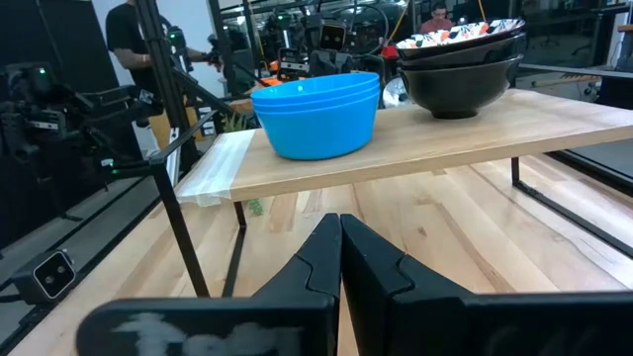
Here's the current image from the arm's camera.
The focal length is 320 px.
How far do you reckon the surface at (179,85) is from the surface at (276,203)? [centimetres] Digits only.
38.7

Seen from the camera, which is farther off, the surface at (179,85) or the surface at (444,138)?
surface at (179,85)

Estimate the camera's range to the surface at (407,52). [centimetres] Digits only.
32.1

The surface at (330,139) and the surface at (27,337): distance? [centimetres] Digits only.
38.3

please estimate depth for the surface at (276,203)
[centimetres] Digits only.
55.3

